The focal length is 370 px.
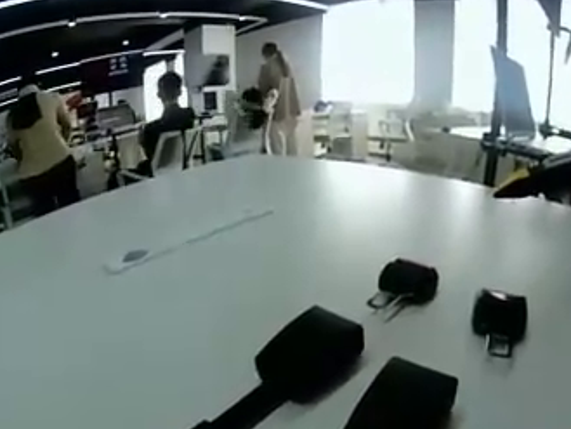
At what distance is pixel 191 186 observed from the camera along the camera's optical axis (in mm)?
836

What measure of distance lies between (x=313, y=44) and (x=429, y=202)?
5084mm

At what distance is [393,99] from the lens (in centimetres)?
440.6

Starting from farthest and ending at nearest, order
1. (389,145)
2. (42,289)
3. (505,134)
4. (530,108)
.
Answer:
(389,145), (530,108), (505,134), (42,289)

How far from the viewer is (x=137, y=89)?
6.042 m

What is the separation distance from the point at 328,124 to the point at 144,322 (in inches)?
165.16

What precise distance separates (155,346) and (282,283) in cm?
14.8

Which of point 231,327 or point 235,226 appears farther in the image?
point 235,226

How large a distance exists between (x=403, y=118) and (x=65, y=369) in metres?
4.372

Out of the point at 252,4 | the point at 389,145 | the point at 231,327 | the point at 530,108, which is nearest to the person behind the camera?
the point at 231,327

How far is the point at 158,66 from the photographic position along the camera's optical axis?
6075mm

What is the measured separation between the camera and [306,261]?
42.6 centimetres

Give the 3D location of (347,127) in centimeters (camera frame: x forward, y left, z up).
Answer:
(416.9, -70.0, 102.3)

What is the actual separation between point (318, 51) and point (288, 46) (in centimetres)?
56.2

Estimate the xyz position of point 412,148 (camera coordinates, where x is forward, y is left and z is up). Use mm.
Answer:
(3684, -1309, 726)

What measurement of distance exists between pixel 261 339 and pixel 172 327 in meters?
0.088

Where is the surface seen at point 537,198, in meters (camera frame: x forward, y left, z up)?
(0.641, -0.520, 0.052)

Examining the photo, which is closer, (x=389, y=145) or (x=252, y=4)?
(x=389, y=145)

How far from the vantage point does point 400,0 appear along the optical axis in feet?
13.243

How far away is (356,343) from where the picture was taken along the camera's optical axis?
254 mm

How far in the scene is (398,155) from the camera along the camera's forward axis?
3.767m

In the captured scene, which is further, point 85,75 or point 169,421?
point 85,75

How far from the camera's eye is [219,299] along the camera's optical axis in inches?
14.14
